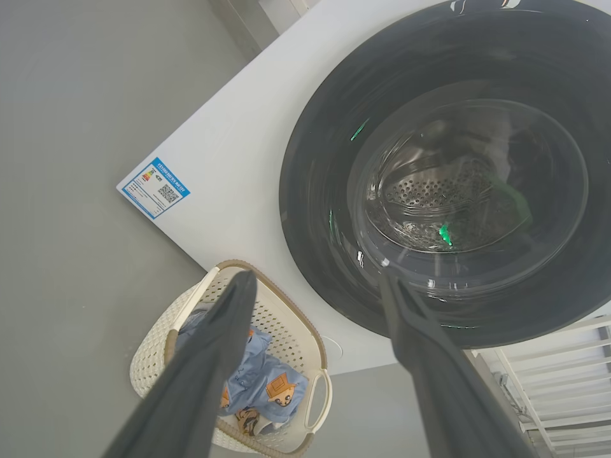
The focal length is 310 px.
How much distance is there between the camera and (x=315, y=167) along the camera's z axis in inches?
15.00

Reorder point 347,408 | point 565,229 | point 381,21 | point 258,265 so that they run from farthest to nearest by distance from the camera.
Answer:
point 347,408 > point 258,265 > point 565,229 > point 381,21

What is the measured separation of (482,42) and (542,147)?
172 millimetres

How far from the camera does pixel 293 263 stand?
0.527 meters

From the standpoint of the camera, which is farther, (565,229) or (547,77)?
(565,229)

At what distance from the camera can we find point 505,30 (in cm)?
27.1

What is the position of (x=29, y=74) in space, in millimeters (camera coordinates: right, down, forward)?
(-430, -242, 491)

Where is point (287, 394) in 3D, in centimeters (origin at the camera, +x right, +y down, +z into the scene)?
(-2.7, 26.0, 50.0)

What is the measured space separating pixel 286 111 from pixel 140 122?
39.6 centimetres

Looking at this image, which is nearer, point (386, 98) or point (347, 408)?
point (386, 98)

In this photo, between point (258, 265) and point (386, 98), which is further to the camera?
point (258, 265)

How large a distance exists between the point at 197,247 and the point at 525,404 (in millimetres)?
2288

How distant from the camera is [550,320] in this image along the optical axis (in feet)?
1.401

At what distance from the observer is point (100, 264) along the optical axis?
0.475 meters

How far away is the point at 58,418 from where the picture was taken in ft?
1.220

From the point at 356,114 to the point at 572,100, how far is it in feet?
0.775

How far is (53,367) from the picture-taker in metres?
0.387

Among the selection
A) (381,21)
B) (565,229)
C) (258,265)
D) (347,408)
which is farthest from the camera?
(347,408)

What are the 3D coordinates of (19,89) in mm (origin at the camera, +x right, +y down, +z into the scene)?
(-427, -209, 471)

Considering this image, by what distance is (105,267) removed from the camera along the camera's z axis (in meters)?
0.479

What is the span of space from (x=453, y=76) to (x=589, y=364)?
6.478 ft

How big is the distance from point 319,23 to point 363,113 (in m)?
0.100

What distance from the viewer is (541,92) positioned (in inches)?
12.51
